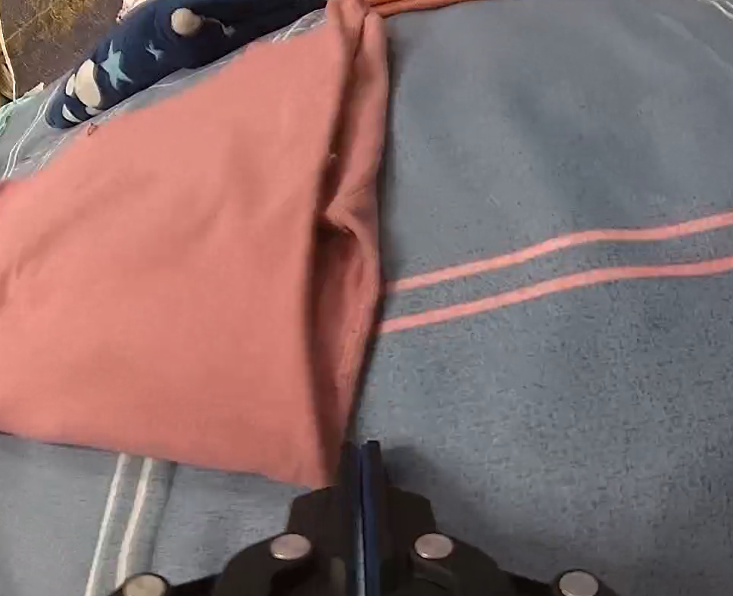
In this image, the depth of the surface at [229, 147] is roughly 22.6cm.
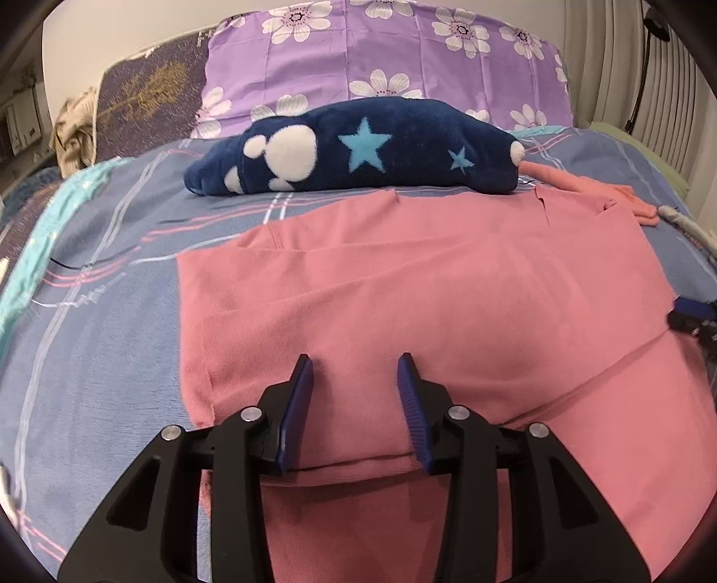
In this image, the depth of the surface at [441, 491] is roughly 8.2cm.
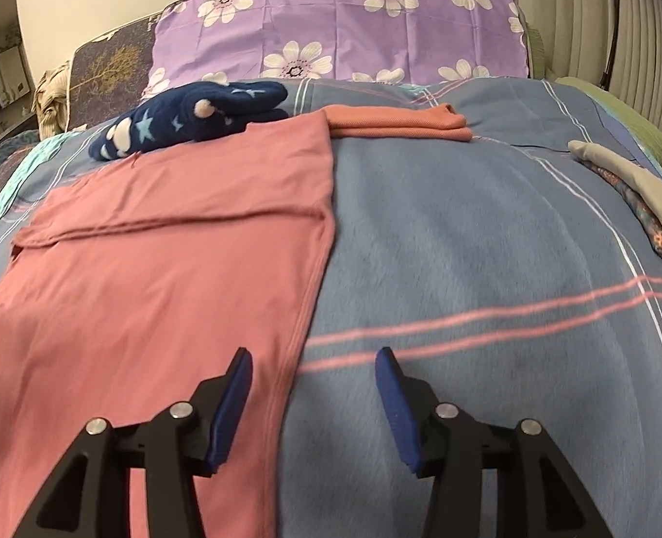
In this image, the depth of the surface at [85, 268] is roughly 18.7cm.
